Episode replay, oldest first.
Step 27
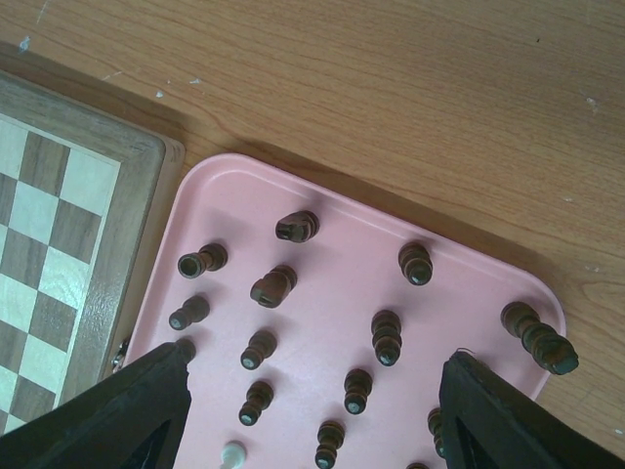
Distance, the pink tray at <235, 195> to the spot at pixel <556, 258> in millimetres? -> Around 177 mm.
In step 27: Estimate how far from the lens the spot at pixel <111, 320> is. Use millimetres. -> Depth: 228 mm.
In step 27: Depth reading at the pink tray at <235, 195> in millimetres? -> Roughly 224 mm.
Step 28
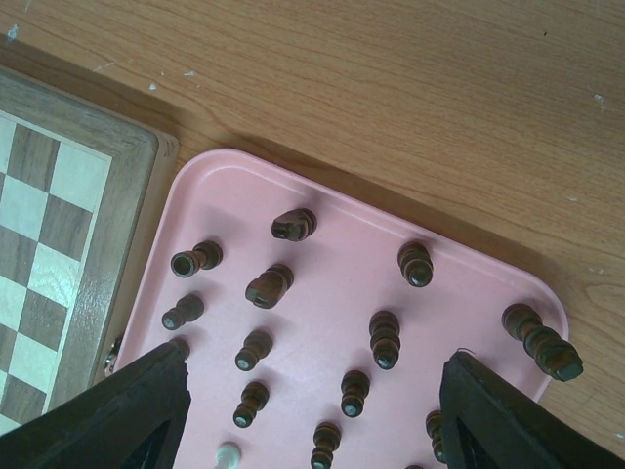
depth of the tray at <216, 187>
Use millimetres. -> Roughly 218 mm.
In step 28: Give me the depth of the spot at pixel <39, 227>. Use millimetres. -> Roughly 220 mm.
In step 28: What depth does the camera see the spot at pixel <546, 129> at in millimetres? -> 184 mm from the camera.
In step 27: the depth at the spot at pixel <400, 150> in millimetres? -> 205 mm, roughly.
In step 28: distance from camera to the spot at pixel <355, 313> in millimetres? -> Maybe 214 mm.
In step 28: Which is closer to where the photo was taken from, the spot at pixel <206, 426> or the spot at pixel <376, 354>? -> The spot at pixel <376, 354>, it seems.
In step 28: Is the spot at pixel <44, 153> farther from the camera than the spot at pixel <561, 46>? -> yes
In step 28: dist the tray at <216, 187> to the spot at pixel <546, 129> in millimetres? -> approx 174 mm
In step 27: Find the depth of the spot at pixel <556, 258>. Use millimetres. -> Close to 196 mm.
